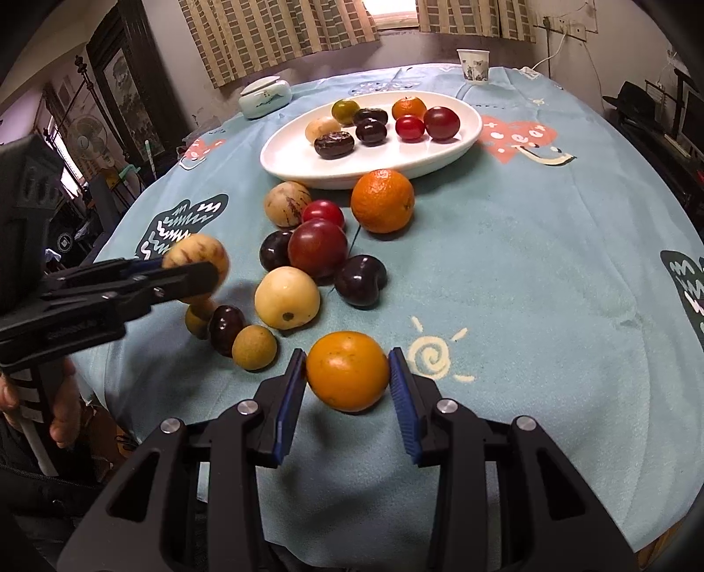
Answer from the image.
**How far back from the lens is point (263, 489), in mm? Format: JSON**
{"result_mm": 106}

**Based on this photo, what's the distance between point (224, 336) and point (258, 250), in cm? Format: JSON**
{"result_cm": 9.2}

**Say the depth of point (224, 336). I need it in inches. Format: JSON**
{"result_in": 5.9}

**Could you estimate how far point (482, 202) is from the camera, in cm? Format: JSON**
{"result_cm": 19.2}

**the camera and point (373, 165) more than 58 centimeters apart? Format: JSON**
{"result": false}

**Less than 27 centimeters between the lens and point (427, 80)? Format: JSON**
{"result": false}

